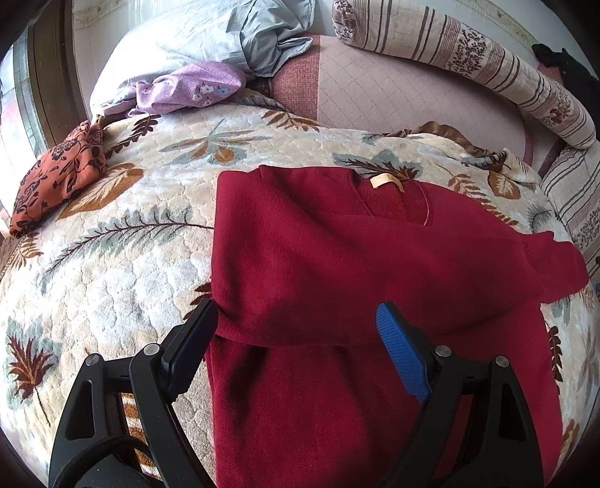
Operator: dist the tan label near x=382, y=181 to the leaf-patterned bedspread near x=112, y=262?
A) 17.1 cm
B) 59.9 cm
C) 32.0 cm
D) 112.2 cm
Robot: C)
Operator: dist the purple garment near x=187, y=89 to the dark red sweatshirt near x=337, y=270?
A) 93.5 cm
B) 143.8 cm
C) 60.9 cm
D) 39.6 cm
Robot: D)
Operator: dist point x=184, y=176 to point x=212, y=166?
A) 6.3 cm
B) 4.0 cm
Robot: B)
